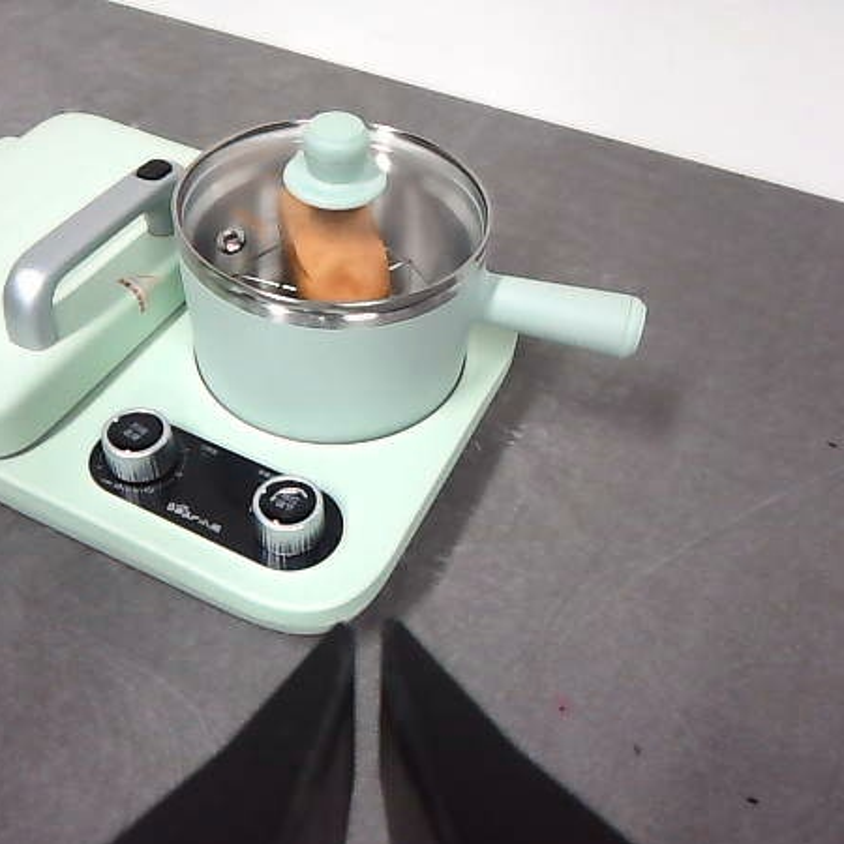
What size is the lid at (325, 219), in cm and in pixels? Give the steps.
Real span ≈ 15.2 cm
Endpoints: (175, 219), (486, 219)
Apparent span = 486 - 175 = 311 px
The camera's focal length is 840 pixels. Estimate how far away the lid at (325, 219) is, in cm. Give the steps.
Depth = focal length * real span / apparent span = 840 * 15.2 / 311 = 41.1 cm
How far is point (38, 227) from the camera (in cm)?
48.2
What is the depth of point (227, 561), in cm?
38.4
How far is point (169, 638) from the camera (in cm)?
41.9
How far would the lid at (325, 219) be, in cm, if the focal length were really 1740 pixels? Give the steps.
Depth = focal length * real span / apparent span = 1740 * 15.2 / 311 = 85.0 cm
